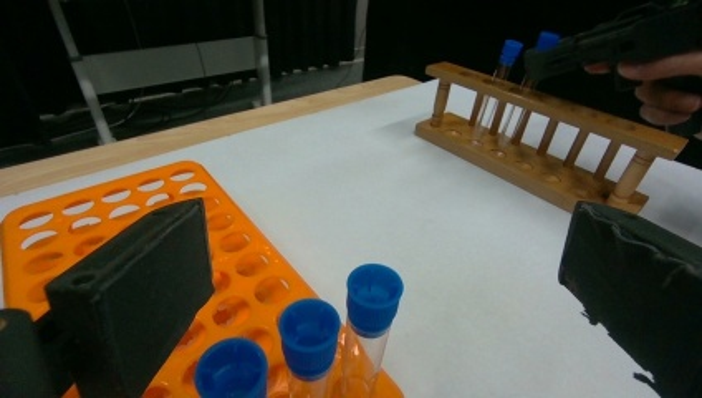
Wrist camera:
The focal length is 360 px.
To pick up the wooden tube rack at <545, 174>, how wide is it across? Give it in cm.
Around 9.2cm.
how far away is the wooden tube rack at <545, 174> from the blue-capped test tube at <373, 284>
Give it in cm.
Around 32.6cm.
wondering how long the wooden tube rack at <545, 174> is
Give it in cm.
Around 21.4cm.
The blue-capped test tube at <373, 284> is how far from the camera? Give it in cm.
Around 10.8cm.
